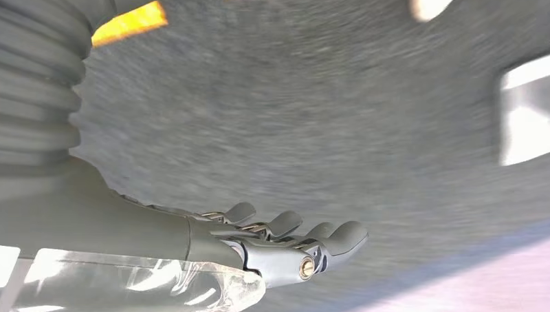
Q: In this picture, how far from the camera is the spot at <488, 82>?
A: 87.9 centimeters from the camera.
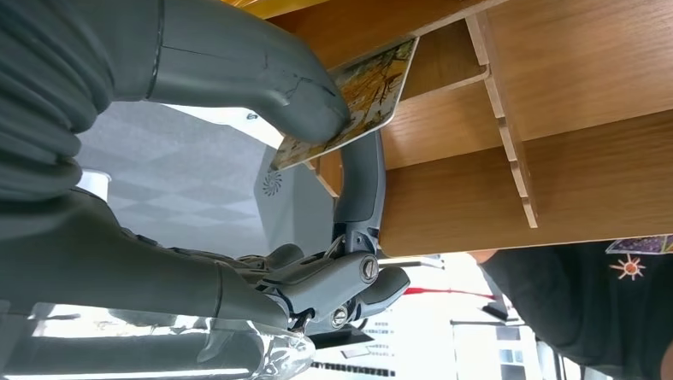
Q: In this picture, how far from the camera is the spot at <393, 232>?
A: 25.2 centimeters from the camera.
